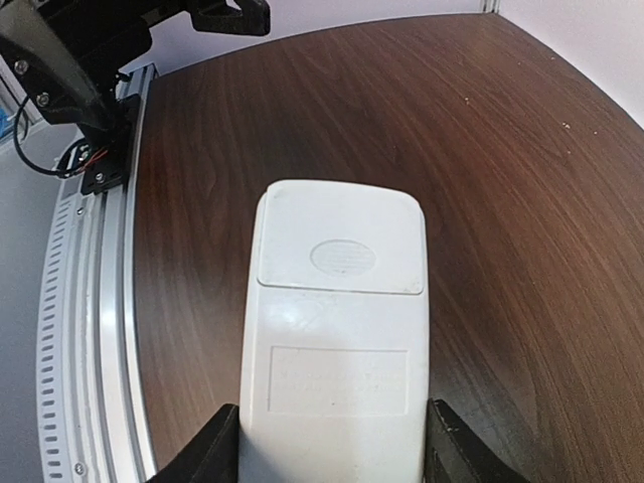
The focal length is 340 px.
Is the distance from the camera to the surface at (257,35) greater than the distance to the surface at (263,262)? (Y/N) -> Y
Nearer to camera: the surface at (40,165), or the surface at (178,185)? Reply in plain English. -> The surface at (178,185) is the nearer one.
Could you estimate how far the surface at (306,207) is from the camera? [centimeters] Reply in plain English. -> Roughly 10.1 cm.
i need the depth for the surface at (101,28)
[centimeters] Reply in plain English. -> 12.4 cm from the camera.
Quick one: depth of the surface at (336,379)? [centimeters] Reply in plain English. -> Around 8.5 cm.
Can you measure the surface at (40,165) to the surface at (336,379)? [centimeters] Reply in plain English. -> Straight line: 57.2 cm.
